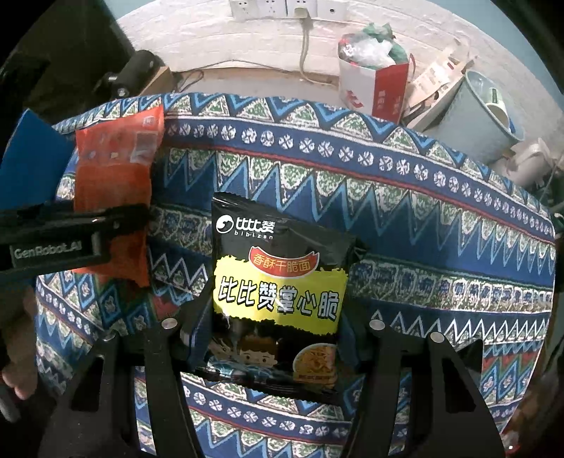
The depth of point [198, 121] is 15.9 centimeters.
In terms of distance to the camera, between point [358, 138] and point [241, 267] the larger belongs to point [358, 138].
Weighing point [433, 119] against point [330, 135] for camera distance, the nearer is point [330, 135].
